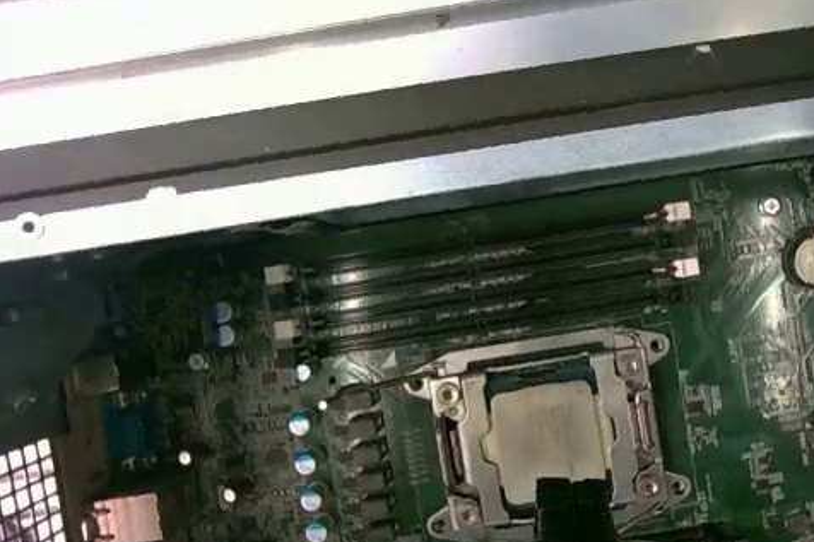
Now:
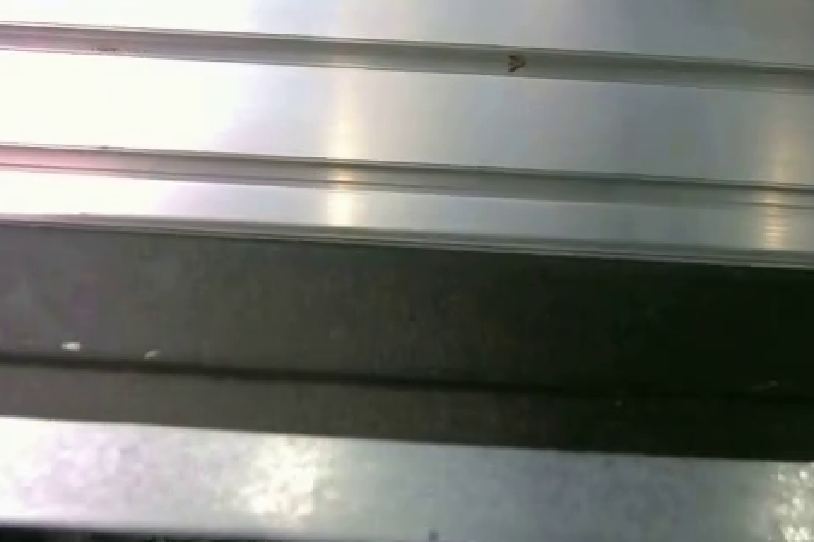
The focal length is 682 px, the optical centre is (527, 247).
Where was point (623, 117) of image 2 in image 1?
[533, 42]
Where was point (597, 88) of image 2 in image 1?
[509, 24]
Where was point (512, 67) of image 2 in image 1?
[440, 23]
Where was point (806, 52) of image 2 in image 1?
out of view
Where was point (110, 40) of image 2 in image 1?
[134, 66]
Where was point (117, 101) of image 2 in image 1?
[151, 112]
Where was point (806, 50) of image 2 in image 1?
out of view
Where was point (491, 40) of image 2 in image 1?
[421, 4]
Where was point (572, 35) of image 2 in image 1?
out of view
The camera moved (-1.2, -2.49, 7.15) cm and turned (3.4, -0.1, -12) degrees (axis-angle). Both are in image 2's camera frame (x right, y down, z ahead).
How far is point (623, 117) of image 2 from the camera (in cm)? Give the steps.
Match in image 1: (533, 42)
Lens distortion: small
Without the rotation = (533, 42) rotated by (-3.4, 0.1, 12) degrees = (572, 91)
Parallax in x = 572 - 623 = -51 px
Pixels from centre = 572 - 527 = 45 px
Depth = (focal length × move right - pixels from centre × move ahead) / parallax = (682 × (-1.2) - 45 × 7.15) / (-51) = (-818.4 - 321.75) / (-51) = -1140.15 / (-51) = 22.4 cm
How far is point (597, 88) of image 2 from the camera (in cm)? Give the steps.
Match in image 1: (509, 24)
Lens distortion: small
Without the rotation = (509, 24) rotated by (-3.4, 0.1, 12) degrees = (552, 69)
Parallax in x = 552 - 597 = -45 px
Pixels from centre = 552 - 527 = 25 px
Depth = (focal length × move right - pixels from centre × move ahead) / parallax = (682 × (-1.2) - 25 × 7.15) / (-45) = (-818.4 - 178.75) / (-45) = -997.15 / (-45) = 22.2 cm
